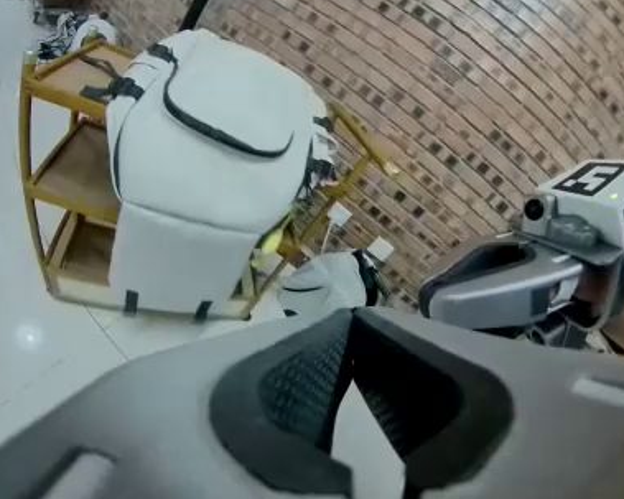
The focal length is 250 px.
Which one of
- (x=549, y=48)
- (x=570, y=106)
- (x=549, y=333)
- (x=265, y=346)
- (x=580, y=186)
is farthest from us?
(x=570, y=106)

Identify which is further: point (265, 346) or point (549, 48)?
point (549, 48)

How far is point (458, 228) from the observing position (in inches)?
35.40

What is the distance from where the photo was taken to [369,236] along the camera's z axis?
1075 millimetres

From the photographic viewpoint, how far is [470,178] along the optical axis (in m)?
0.789

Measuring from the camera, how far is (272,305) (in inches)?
42.94

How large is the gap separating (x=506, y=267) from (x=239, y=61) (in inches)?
21.75

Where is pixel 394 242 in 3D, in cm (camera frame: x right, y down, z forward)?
(35.3, -2.1, 104.4)

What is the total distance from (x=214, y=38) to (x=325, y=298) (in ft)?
2.782

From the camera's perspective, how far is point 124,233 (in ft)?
1.223

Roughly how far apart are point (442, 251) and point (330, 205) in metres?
0.630

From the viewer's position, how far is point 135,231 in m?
0.375

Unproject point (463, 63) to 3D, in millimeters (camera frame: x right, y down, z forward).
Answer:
(514, -627, 598)

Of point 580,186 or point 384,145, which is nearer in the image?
point 580,186

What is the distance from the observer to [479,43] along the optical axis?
538mm

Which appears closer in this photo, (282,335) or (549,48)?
(282,335)

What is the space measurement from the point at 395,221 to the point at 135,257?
887 millimetres

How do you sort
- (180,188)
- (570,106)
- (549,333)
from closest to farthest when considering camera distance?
1. (549,333)
2. (180,188)
3. (570,106)

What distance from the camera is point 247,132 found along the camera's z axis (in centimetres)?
37.5

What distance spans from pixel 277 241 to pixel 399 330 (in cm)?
49.0

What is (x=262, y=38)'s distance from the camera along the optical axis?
83.0 centimetres

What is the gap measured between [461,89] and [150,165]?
929 millimetres

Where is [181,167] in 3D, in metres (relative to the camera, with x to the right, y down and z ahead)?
(-0.200, -0.115, 0.349)
